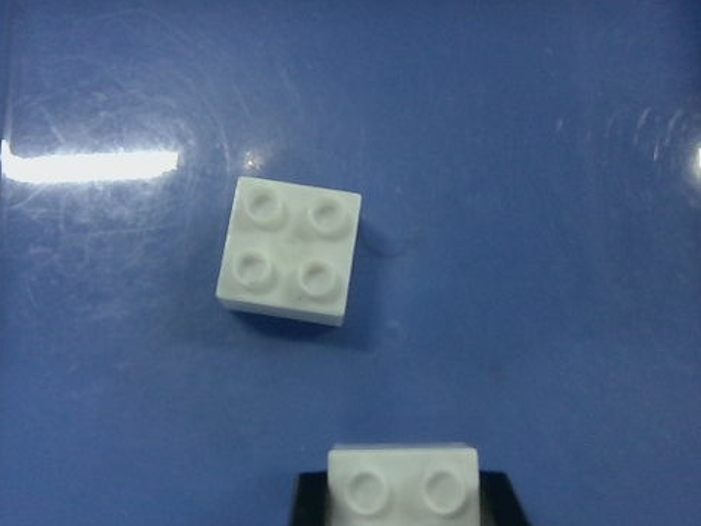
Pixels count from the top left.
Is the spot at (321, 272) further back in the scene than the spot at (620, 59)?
No

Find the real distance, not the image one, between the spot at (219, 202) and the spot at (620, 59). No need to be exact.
13 cm

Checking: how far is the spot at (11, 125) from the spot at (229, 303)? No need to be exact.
8 cm

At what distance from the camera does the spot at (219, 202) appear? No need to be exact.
19 cm

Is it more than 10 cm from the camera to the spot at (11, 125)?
Yes

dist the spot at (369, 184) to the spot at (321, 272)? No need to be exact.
4 cm

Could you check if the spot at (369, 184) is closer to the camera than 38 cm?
Yes

